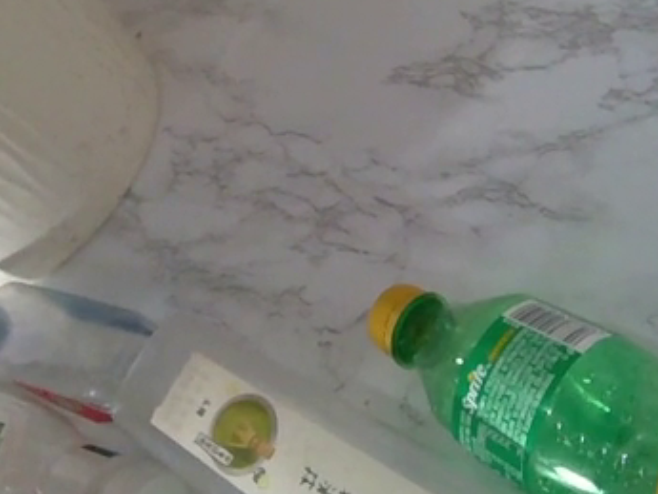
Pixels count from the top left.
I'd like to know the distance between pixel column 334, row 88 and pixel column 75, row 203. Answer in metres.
0.167 m

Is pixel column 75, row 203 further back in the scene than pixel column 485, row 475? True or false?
true

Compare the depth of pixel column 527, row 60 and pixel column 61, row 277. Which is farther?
pixel column 61, row 277

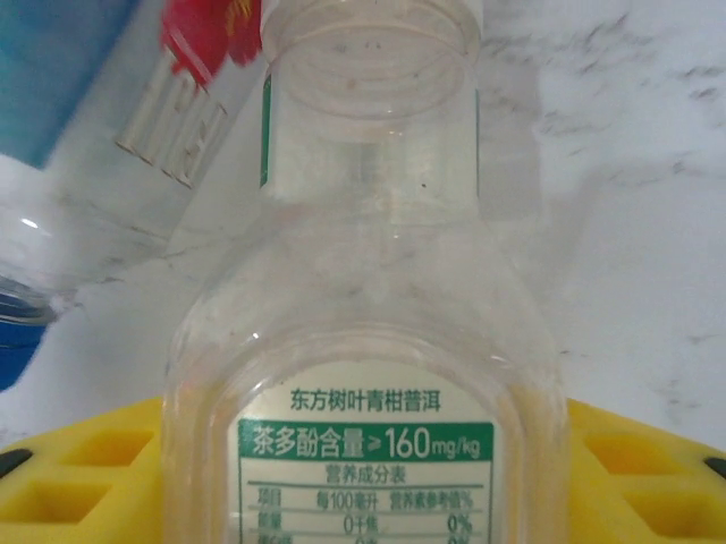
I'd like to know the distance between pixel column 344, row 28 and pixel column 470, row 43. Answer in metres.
0.039 m

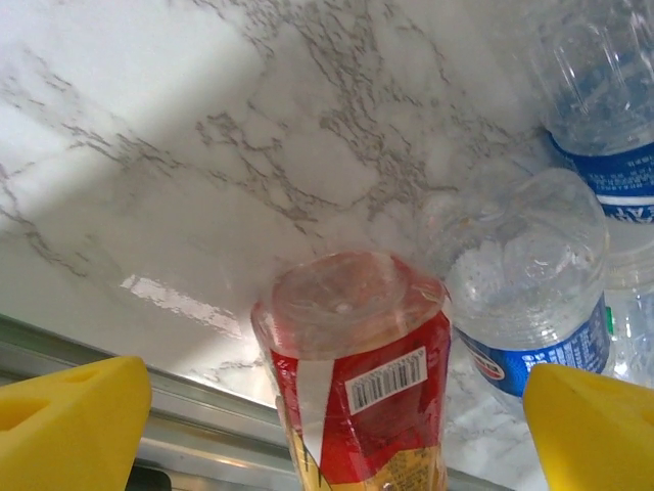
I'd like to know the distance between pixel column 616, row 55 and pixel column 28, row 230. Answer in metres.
0.224 m

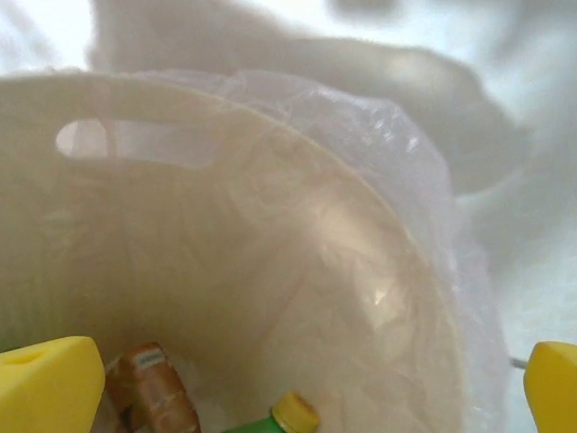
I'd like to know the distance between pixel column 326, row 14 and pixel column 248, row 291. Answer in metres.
0.209 m

